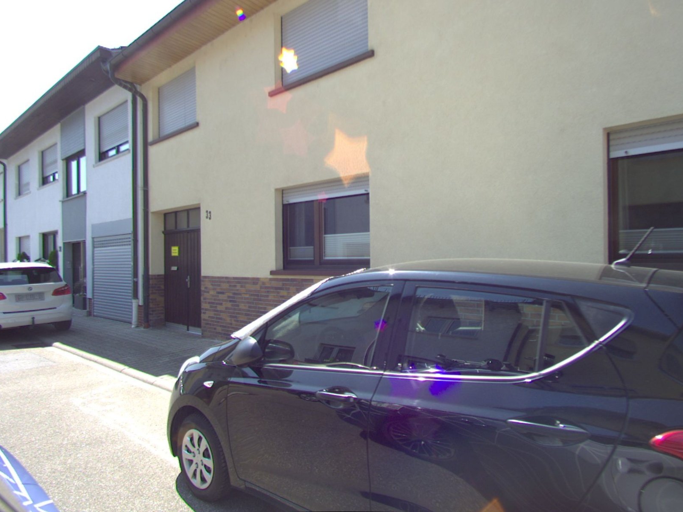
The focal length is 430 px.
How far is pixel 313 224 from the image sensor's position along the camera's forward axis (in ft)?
20.8

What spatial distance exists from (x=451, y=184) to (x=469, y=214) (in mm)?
399

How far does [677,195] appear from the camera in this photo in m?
3.60

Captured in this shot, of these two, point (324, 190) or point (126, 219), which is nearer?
point (324, 190)

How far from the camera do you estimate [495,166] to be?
441 cm

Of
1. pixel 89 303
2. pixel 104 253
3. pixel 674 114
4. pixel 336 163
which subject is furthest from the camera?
pixel 89 303

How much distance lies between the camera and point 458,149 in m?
4.68

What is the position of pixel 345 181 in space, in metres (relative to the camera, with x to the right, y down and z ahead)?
(0.06, -1.00, 5.94)

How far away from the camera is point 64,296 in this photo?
9.35 metres

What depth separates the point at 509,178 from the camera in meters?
4.31

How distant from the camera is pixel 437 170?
4.87 metres

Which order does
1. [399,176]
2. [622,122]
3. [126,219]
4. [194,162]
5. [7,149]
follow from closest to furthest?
1. [622,122]
2. [399,176]
3. [194,162]
4. [126,219]
5. [7,149]

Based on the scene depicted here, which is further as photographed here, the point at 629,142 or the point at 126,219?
the point at 126,219

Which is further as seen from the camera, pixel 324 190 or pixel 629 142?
pixel 324 190

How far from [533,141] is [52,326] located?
33.4 feet

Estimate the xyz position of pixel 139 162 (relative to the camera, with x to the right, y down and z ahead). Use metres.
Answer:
(-4.67, -2.10, 9.92)

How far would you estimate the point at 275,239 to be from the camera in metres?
6.74

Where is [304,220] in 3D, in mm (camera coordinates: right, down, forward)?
(-608, -571, 6973)

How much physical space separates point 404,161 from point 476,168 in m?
0.94

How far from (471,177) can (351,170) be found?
1.71 meters

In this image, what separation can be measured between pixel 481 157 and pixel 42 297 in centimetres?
902

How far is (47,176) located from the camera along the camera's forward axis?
1517 cm

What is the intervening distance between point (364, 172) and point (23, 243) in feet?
57.6
